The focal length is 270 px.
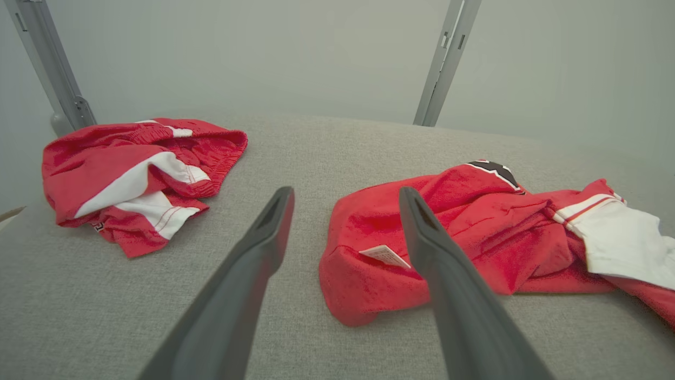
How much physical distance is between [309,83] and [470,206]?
1.936 feet

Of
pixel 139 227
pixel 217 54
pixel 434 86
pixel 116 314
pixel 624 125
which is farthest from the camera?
pixel 624 125

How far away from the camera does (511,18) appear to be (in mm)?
630

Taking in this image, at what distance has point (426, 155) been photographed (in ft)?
1.272

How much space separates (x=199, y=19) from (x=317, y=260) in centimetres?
67.1

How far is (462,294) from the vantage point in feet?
0.214

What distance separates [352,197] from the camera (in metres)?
0.244

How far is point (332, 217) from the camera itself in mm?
245

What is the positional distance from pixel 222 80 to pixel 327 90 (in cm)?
28.4

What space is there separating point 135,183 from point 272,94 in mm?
576

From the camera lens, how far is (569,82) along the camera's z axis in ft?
2.401

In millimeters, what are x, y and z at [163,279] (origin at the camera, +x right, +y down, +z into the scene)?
(-136, 70, 202)

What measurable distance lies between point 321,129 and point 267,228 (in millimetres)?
353

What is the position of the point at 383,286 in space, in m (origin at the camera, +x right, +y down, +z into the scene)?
(0.030, 0.063, 0.175)

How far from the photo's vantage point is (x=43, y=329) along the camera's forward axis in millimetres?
166

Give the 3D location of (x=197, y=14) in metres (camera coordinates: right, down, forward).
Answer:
(-0.331, -0.416, 0.589)

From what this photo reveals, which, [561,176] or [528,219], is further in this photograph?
[561,176]

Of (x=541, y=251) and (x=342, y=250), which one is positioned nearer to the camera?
(x=342, y=250)

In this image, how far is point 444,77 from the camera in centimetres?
71.8

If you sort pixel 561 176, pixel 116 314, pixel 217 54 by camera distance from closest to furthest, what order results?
1. pixel 116 314
2. pixel 561 176
3. pixel 217 54

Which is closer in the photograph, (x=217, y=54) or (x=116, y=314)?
(x=116, y=314)

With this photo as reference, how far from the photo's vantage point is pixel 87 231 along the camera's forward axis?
0.226m

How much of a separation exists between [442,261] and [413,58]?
73.0 centimetres
